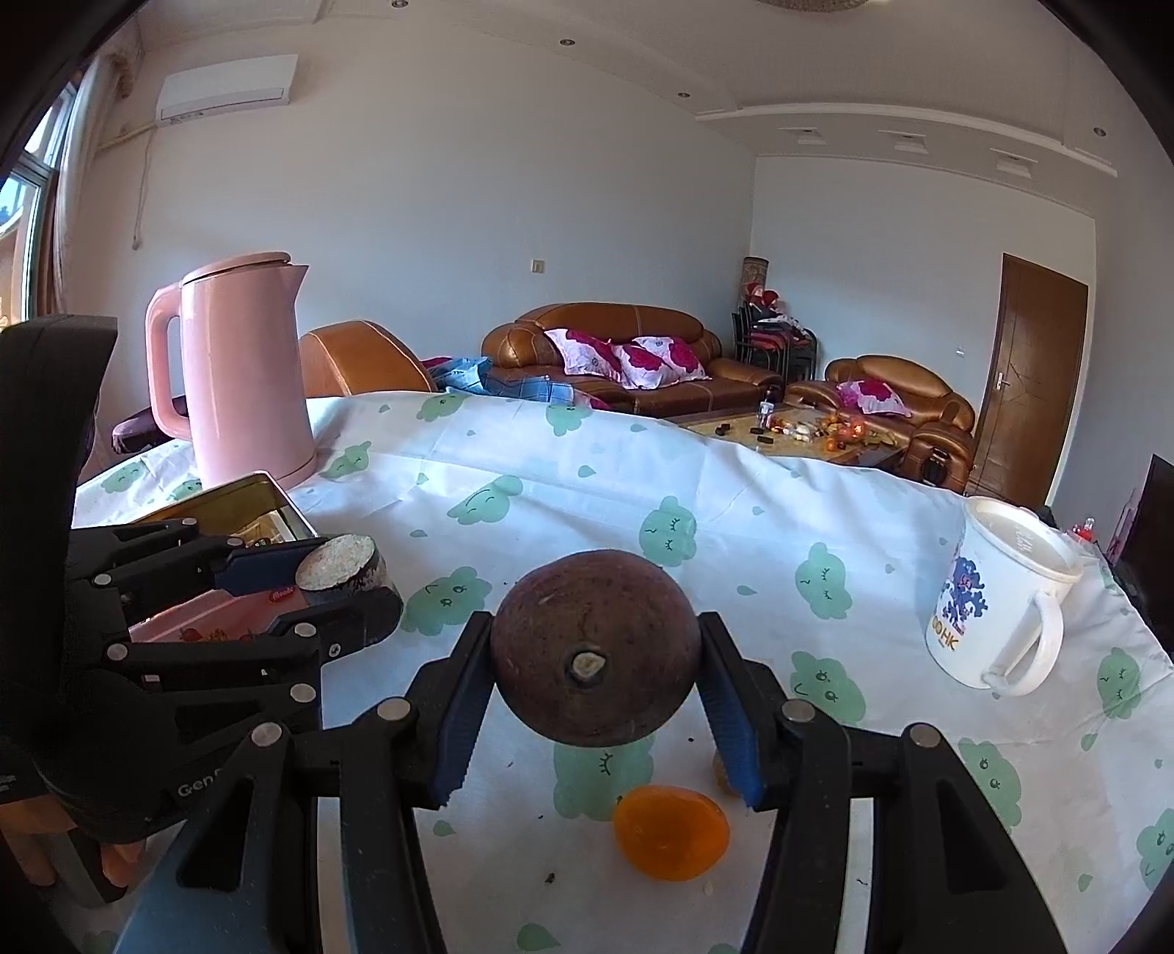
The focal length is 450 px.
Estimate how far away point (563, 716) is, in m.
0.088
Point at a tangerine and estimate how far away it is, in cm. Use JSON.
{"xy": [671, 833], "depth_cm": 11.5}
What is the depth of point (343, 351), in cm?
119.7
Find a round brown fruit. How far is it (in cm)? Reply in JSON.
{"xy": [594, 646], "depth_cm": 8.8}
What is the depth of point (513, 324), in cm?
256.2
